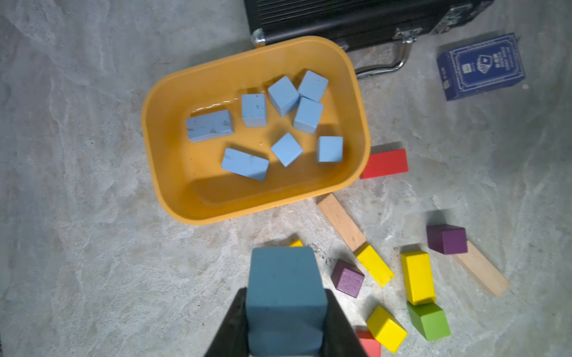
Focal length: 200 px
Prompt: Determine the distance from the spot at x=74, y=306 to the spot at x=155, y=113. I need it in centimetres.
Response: I'd say 29.2 cm.

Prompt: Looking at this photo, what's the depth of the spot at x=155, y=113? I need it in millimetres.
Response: Approximately 237 mm.

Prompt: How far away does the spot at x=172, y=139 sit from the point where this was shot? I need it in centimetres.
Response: It's 26.8 cm away.

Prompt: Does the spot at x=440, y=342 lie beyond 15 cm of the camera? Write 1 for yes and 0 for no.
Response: 1

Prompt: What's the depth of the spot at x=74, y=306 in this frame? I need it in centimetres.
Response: Roughly 29.0 cm from the viewpoint.

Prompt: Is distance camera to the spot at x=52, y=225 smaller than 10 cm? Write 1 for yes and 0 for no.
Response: 0

